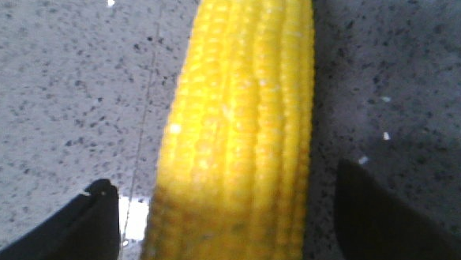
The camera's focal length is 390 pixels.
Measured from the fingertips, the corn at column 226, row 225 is 1.2 cm away.
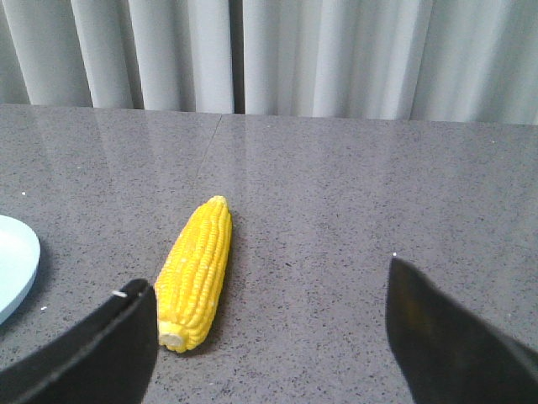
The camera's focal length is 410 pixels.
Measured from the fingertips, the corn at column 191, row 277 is 21.1 cm away.
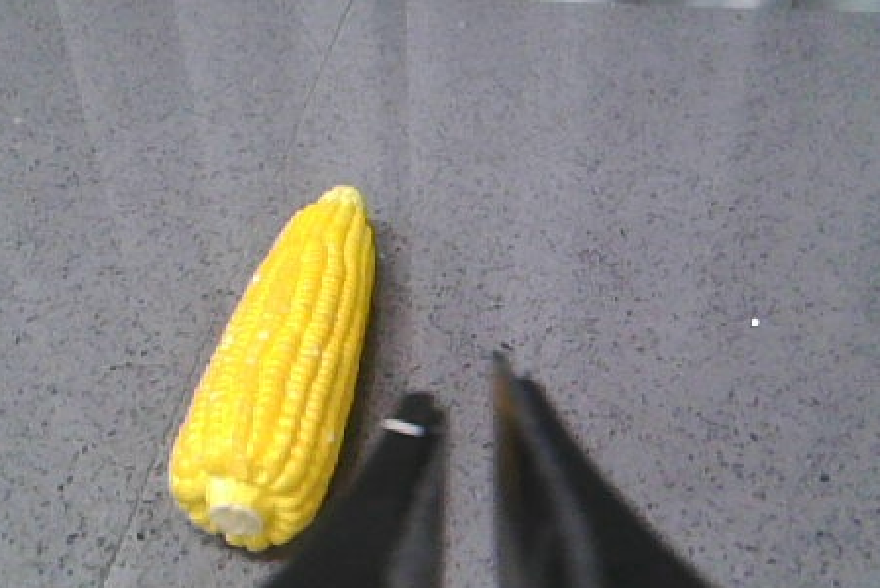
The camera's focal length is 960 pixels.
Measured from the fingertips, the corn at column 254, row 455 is 19.5 cm away.
